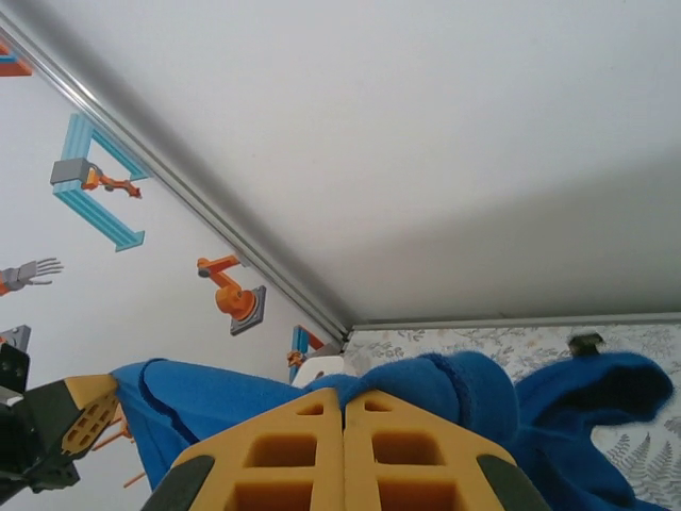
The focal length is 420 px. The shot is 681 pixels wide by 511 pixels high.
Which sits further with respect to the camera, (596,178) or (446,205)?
(446,205)

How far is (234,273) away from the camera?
34.23 inches

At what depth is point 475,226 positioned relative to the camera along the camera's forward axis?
0.604 metres

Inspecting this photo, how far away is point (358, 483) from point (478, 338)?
70.6 cm

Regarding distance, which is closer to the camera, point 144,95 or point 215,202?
point 144,95

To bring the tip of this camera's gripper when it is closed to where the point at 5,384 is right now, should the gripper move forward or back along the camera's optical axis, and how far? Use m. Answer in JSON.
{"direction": "forward", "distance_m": 0.280}

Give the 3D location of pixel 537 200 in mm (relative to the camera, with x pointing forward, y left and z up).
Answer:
(520, -245, 67)

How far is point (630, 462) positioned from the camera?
457mm

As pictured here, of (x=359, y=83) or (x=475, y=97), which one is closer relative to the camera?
(x=475, y=97)

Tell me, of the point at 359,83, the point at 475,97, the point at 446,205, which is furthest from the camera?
the point at 446,205

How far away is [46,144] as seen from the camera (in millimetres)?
678

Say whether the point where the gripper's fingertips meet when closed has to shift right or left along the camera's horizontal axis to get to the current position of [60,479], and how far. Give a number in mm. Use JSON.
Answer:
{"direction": "left", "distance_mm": 245}

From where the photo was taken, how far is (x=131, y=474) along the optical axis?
0.689 metres

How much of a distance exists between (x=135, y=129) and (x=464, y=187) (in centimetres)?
58.8

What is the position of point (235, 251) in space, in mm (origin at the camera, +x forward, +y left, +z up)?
(877, 221, 6)

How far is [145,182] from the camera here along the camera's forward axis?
2.534ft

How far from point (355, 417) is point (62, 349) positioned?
0.732m

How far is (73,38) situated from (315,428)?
88.4 cm

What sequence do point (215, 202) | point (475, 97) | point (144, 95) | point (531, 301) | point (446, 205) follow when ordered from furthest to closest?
point (215, 202)
point (144, 95)
point (531, 301)
point (446, 205)
point (475, 97)

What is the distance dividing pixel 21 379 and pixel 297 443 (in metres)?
0.445

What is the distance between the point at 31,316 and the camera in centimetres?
62.9

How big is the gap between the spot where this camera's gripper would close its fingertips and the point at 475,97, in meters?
0.441

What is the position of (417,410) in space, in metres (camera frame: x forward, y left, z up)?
(0.078, -0.014, -0.029)

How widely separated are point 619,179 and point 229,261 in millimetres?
681

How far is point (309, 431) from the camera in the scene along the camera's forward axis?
0.235ft

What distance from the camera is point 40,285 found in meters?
0.644

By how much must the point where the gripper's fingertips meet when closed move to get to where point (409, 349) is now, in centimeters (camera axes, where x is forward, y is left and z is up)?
(71.2, -12.9, -14.8)
